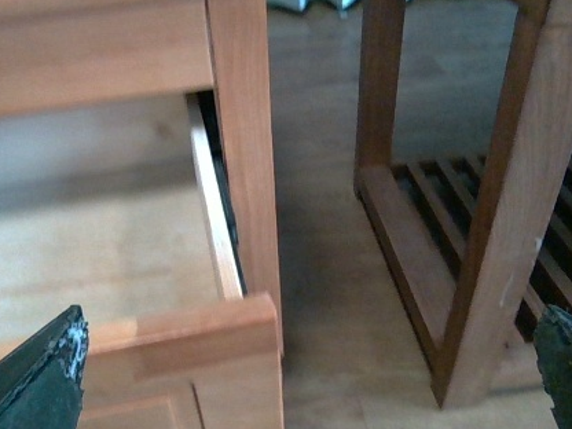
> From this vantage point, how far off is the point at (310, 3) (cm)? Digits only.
165.7
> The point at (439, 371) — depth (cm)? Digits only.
61.7
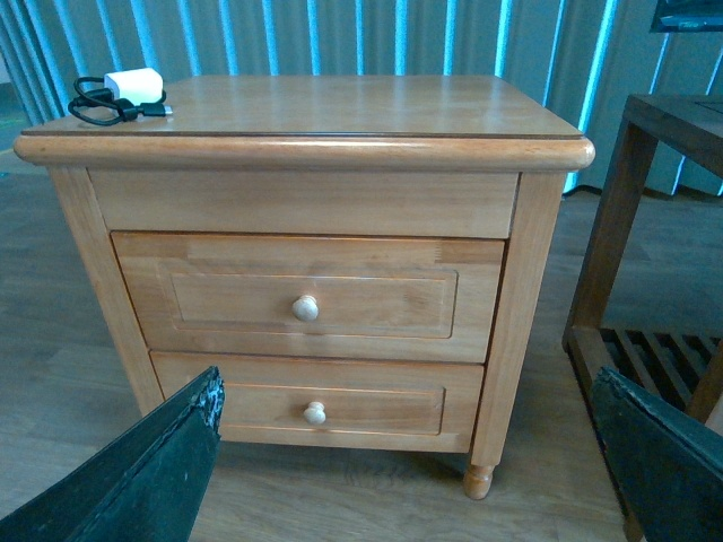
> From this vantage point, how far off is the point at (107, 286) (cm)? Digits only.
44.8
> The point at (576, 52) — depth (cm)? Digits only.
140.5
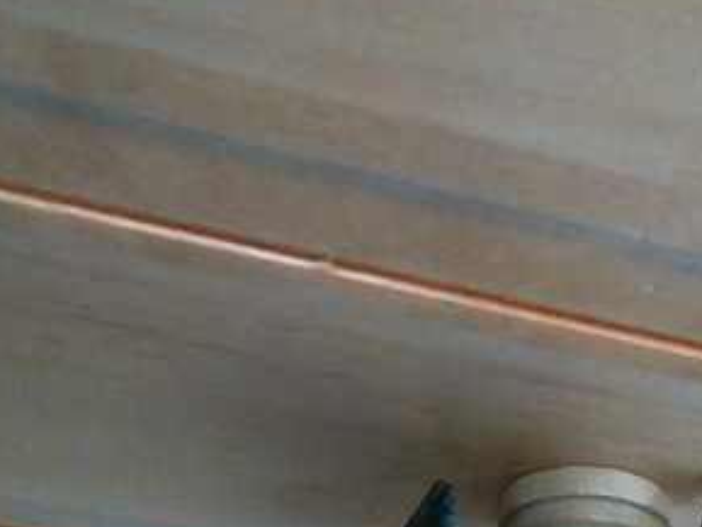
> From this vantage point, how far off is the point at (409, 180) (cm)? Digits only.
6.5
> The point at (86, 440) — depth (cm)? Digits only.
10.1
